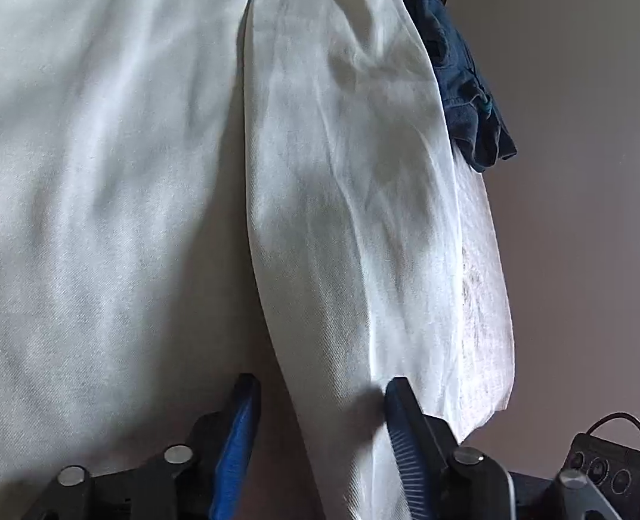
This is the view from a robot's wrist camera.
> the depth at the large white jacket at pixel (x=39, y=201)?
8.6 cm
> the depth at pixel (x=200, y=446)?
8.3 cm
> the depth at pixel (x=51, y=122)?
9.1 cm
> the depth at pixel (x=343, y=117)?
18.1 cm
